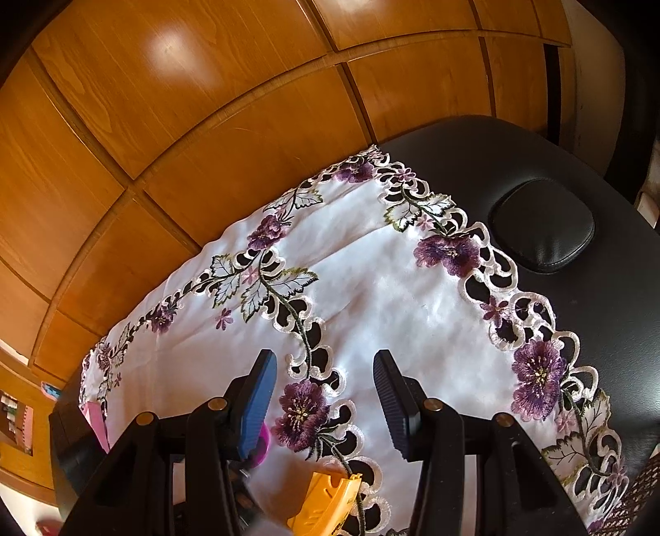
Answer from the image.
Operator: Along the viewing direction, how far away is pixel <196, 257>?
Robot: 37.6 cm
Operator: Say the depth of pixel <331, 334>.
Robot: 21.4 cm
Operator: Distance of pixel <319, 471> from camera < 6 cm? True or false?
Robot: false
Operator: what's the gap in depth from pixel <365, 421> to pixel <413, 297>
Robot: 3.9 cm
